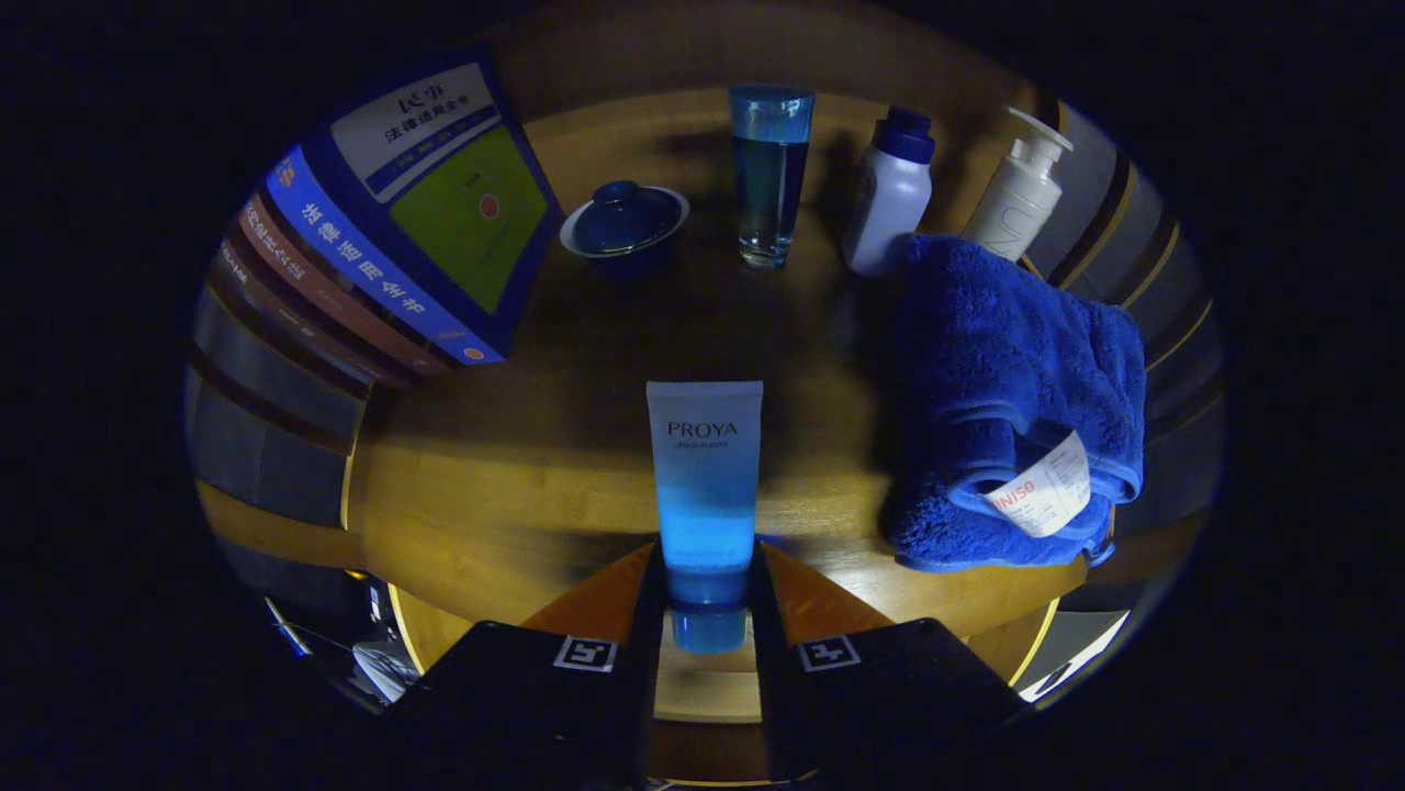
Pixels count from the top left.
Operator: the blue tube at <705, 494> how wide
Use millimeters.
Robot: about 30 mm
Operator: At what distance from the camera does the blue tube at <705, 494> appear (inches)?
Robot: about 4.2 in
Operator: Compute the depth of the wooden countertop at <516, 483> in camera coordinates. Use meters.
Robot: about 0.162 m
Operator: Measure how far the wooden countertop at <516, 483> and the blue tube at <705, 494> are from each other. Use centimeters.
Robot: about 11.4 cm
